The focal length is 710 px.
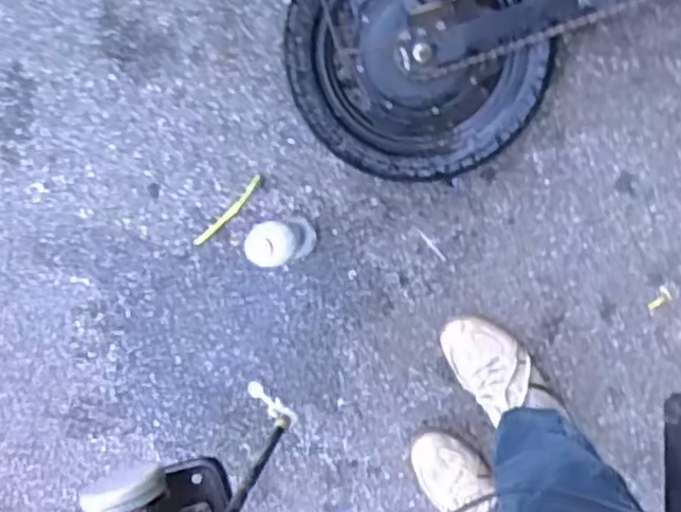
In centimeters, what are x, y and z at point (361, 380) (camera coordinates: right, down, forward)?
(3.3, 19.7, 111.7)

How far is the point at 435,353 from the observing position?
1099mm

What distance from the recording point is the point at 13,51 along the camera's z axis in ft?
3.738

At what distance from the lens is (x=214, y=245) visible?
44.31 inches

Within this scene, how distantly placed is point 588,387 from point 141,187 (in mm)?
766

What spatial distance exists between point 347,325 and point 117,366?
1.276ft

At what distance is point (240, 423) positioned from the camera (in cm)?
115.6

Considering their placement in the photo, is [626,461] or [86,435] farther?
[86,435]

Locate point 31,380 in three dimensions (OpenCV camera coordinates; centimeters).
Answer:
(-52.2, 21.0, 119.1)

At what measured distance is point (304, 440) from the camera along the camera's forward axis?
1.135m

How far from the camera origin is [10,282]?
3.869 ft

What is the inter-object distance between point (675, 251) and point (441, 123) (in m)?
0.391

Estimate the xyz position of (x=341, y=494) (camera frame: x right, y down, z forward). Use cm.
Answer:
(0.1, 38.6, 114.2)

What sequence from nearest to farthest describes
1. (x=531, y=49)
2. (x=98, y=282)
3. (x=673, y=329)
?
(x=531, y=49), (x=673, y=329), (x=98, y=282)

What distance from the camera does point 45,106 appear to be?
1146mm

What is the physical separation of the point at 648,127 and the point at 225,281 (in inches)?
26.76

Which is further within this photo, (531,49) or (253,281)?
(253,281)

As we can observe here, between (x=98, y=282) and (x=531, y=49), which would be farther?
(x=98, y=282)

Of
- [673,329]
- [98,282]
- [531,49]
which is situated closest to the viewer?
[531,49]

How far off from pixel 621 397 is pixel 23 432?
38.43 inches

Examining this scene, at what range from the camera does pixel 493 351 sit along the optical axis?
103.7cm

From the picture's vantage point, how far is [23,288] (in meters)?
1.174

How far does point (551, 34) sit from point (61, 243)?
81.4cm
